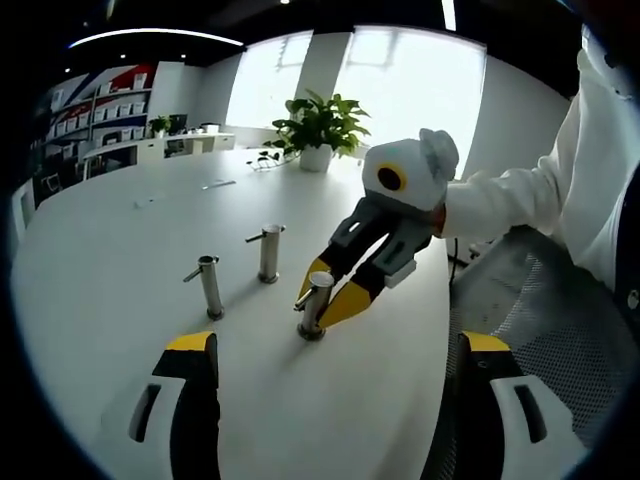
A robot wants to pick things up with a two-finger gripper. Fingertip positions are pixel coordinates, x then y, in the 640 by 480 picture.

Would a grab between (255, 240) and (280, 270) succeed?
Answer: Yes

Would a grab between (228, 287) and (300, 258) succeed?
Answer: No

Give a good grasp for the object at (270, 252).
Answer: [[253, 249], [285, 257]]

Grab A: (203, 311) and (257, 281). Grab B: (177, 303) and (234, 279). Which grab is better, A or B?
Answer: B

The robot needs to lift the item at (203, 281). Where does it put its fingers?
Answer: [[184, 315], [228, 270]]

